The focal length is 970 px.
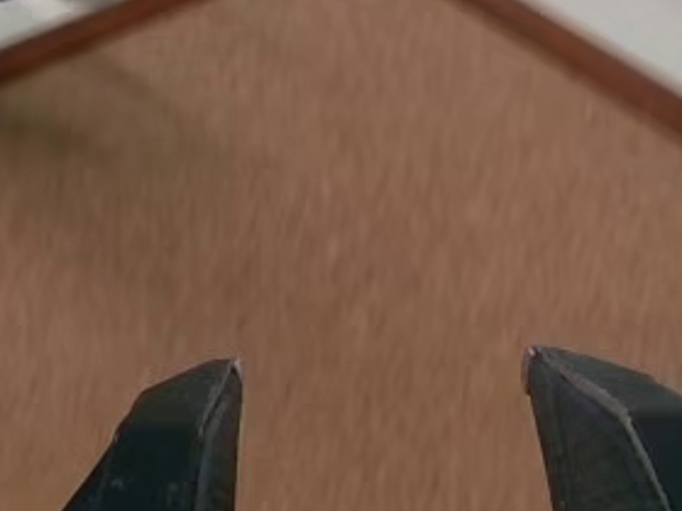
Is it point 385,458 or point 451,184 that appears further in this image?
point 451,184

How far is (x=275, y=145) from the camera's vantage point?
0.286 m

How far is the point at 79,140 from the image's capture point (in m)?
0.287

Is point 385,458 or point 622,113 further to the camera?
point 622,113

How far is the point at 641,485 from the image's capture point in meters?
0.071

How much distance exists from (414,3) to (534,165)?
0.088 metres

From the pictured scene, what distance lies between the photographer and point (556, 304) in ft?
0.801

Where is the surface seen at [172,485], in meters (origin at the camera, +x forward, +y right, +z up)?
(0.071, -0.013, -0.017)

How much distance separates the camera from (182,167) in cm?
27.9

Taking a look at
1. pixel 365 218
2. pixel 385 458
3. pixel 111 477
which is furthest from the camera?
pixel 365 218

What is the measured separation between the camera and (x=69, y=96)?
30.2 cm

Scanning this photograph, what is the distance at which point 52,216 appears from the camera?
0.865 ft

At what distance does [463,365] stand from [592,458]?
151mm

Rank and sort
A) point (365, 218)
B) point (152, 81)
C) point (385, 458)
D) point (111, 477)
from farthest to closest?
point (152, 81) → point (365, 218) → point (385, 458) → point (111, 477)

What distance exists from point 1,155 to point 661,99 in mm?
198

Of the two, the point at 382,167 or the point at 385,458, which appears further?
the point at 382,167

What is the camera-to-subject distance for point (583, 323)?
0.240 meters

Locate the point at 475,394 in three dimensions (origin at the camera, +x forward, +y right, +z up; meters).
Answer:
(0.226, 0.031, -0.033)

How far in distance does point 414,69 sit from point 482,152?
0.044 metres

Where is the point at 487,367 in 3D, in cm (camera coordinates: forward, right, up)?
(23.1, 3.5, -2.7)

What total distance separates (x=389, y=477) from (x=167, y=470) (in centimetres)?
14.3

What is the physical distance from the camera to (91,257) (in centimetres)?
25.3
